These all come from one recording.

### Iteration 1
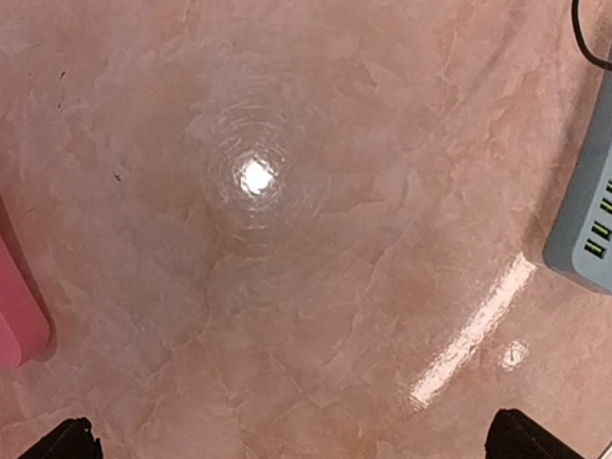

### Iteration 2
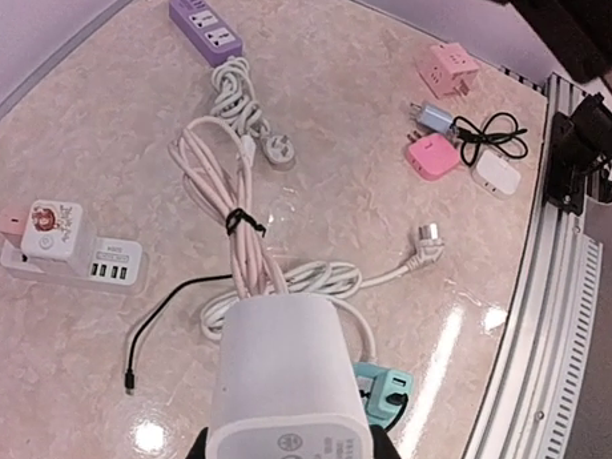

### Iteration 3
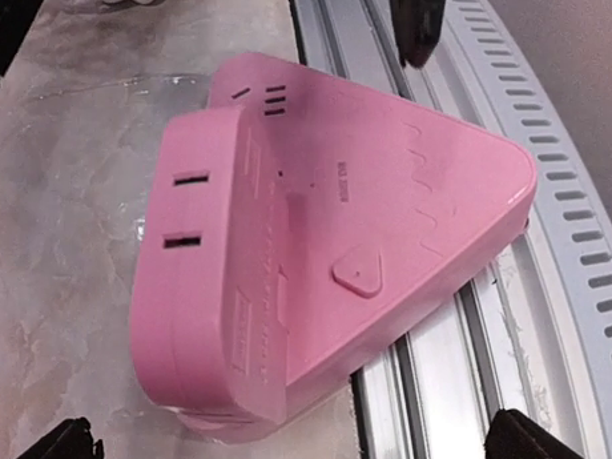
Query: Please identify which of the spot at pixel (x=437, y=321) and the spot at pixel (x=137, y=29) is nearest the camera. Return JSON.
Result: {"answer": "spot at pixel (x=437, y=321)"}
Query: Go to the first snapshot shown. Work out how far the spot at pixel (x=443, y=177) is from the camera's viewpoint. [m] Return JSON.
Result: {"answer_m": 0.230}
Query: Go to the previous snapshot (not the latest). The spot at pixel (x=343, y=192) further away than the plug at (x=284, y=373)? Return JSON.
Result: {"answer": true}
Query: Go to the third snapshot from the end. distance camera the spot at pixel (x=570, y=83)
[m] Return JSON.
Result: {"answer_m": 0.225}
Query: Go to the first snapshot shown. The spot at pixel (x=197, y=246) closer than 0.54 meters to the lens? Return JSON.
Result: {"answer": true}
